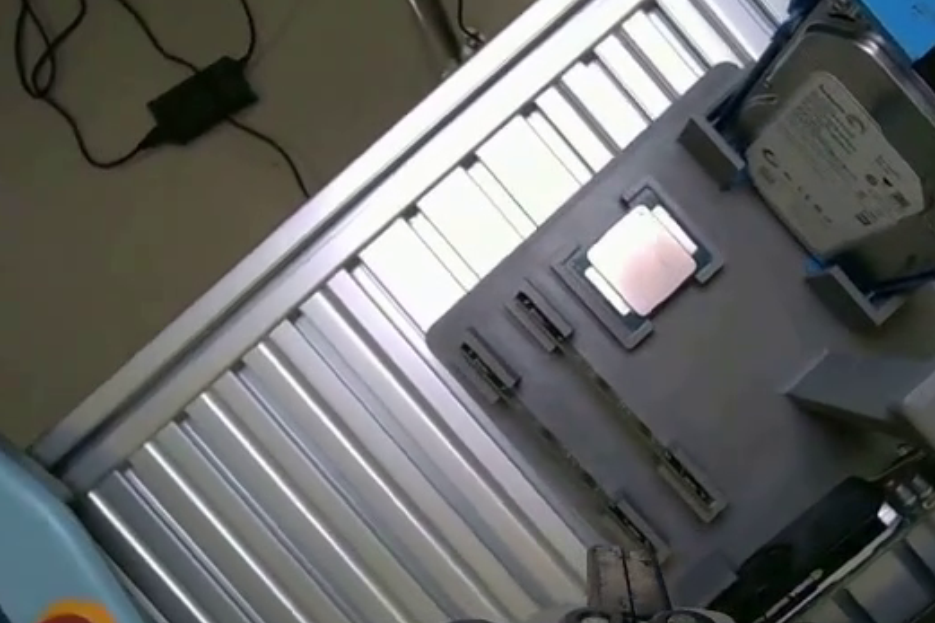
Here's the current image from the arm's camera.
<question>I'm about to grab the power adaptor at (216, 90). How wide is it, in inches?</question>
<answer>about 3.7 inches</answer>
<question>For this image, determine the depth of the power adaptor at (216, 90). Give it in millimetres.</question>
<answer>about 1171 millimetres</answer>
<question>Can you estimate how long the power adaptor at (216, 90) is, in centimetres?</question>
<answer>about 18.0 centimetres</answer>
